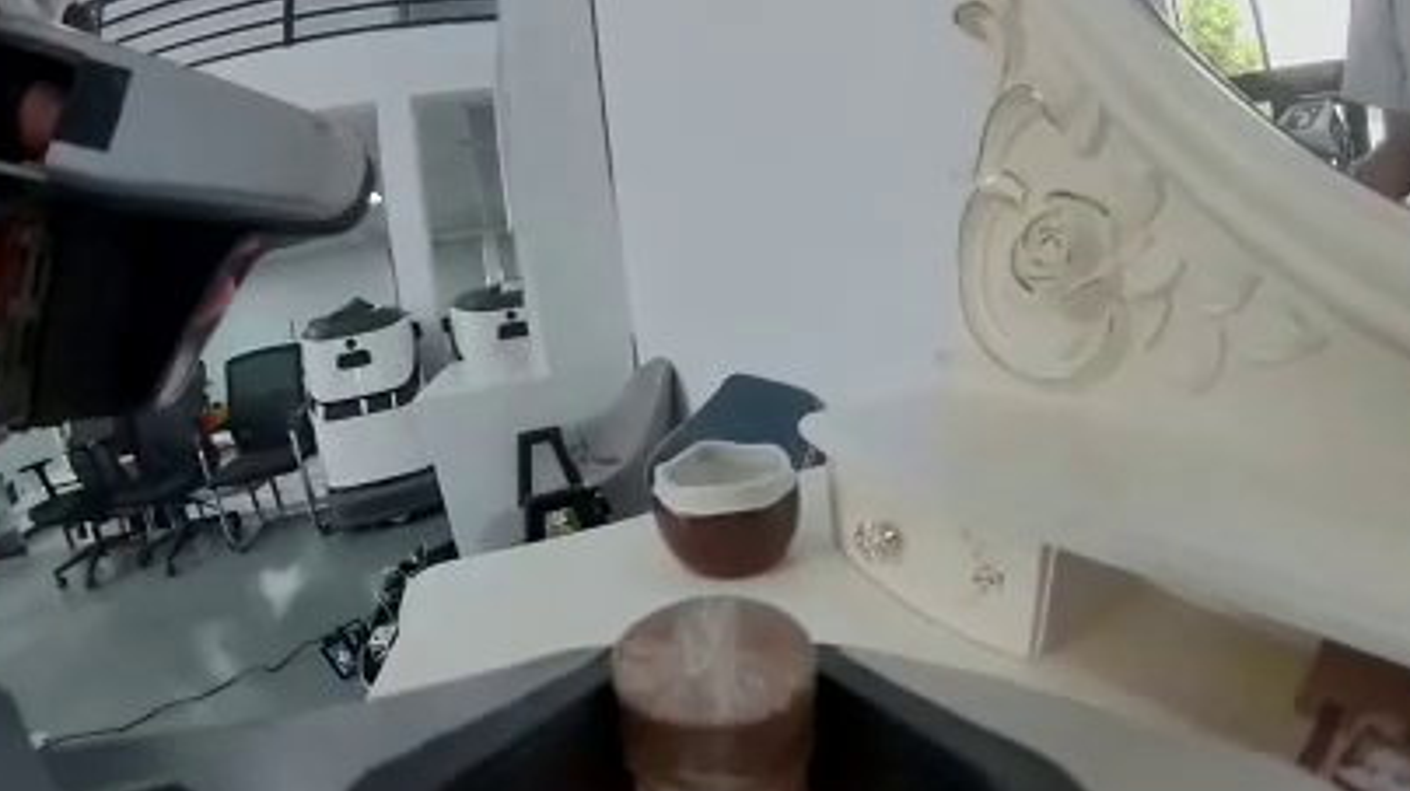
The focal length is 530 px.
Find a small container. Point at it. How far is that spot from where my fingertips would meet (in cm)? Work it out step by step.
Where the fingertips would meet: pixel (704, 622), depth ~ 10.7 cm
Small container: pixel (722, 505), depth ~ 30.8 cm
Forward = object depth - fingertip depth = 30.8 - 10.7 = 20.1 cm
Right of the fingertips ~ -0.2 cm
Down from the fingertips ~ 2.5 cm
Distance = sqrt(forward**2 + right**2 + down**2) = sqrt(20.1**2 + (-0.2)**2 + 2.5**2) = 20.3 cm
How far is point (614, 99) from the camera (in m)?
1.196
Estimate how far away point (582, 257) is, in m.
1.321
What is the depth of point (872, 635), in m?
0.255
